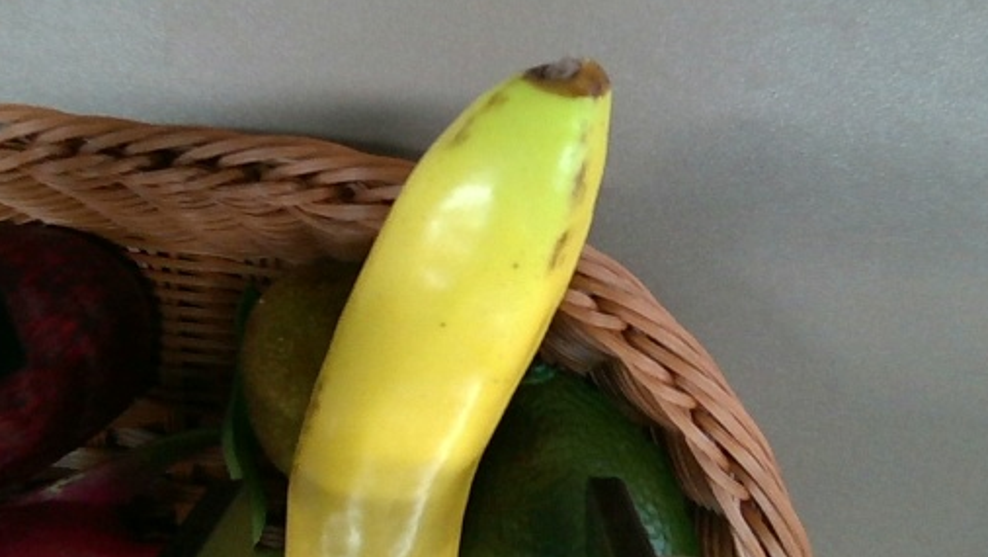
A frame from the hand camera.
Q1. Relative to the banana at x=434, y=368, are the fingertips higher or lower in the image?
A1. lower

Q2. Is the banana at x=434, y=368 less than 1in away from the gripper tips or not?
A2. nope

